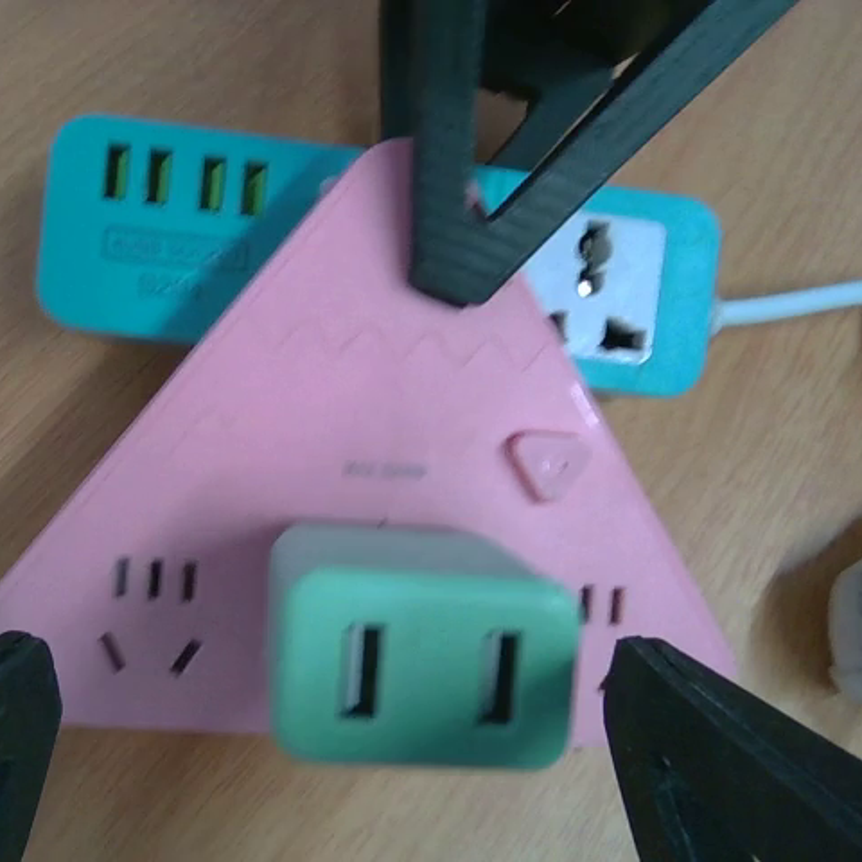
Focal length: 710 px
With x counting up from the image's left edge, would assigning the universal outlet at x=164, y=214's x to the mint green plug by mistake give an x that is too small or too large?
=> Too small.
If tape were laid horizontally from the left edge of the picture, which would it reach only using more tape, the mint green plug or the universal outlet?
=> The mint green plug.
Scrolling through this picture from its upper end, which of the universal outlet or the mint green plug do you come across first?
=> The universal outlet.
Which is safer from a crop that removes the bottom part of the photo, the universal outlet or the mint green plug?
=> The universal outlet.
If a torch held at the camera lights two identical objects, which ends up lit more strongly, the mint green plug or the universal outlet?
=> The mint green plug.
